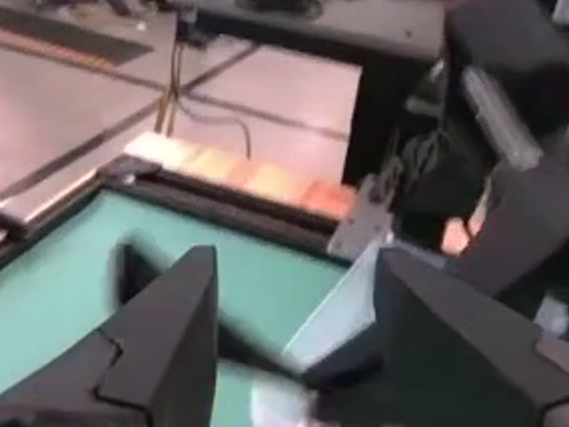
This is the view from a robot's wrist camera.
Please compare the surface at [78, 316] and the surface at [64, 86] and say which is nearer to the camera. -> the surface at [78, 316]
Please compare the surface at [88, 250] and the surface at [162, 34] and say which is nearer to the camera. -> the surface at [88, 250]
Please compare the surface at [412, 162] and the surface at [36, 0] and say which is nearer to the camera. -> the surface at [412, 162]
How much distance lies between the surface at [412, 162] and the surface at [64, 86], point to point? [meters] Roughly is fine. -> 3.1 m
What distance is the surface at [228, 90] from the camera at? [meters] Roughly is fine. -> 3.5 m
